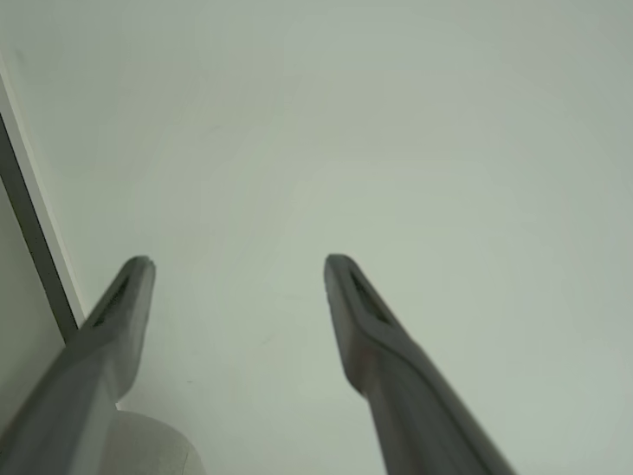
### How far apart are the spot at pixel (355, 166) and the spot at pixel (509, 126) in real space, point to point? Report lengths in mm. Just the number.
222

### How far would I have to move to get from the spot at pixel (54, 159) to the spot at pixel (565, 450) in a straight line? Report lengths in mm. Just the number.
1231

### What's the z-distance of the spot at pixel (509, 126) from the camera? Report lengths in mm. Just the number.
671

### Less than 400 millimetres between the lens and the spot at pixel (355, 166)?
Nope

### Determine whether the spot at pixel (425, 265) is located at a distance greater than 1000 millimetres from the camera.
Nope

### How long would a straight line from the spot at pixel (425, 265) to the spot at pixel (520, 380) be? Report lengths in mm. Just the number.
356

